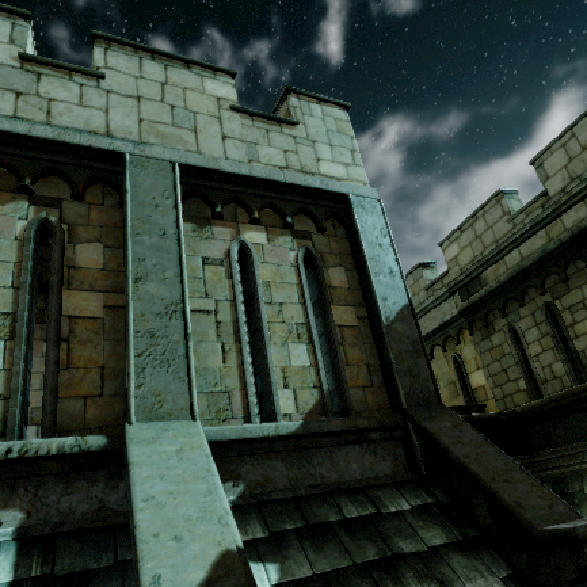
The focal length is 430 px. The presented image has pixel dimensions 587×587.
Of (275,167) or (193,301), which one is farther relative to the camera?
(275,167)

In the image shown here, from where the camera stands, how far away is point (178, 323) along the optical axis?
15.2 ft

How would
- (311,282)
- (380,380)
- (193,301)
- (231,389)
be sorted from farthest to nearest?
(311,282) > (380,380) > (193,301) > (231,389)

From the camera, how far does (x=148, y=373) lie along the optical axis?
4227mm

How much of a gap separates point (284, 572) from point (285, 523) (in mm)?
505

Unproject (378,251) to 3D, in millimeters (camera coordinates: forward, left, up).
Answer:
(6471, -1251, 588)

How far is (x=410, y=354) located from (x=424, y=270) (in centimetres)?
751

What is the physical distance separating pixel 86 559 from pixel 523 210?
10131mm

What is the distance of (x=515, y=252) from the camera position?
9.84m

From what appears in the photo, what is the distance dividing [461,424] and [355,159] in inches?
180

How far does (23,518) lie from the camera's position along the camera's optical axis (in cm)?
342

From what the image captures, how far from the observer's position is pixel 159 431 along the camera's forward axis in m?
3.88

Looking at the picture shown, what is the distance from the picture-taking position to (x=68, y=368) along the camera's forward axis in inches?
166

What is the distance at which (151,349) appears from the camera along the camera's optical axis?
172 inches

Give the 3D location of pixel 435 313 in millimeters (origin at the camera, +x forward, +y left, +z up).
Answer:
(11962, -3922, -603)

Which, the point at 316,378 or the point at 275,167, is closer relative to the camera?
the point at 316,378

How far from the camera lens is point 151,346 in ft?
14.4

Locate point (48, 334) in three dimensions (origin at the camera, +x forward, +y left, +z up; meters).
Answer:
(4.30, 2.44, -0.42)

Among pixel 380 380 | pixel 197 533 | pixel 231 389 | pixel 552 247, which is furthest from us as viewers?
pixel 552 247

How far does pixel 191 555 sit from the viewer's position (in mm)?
2687

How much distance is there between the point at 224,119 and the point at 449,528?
237 inches

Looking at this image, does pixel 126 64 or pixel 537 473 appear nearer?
pixel 537 473

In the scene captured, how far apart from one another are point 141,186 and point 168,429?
117 inches
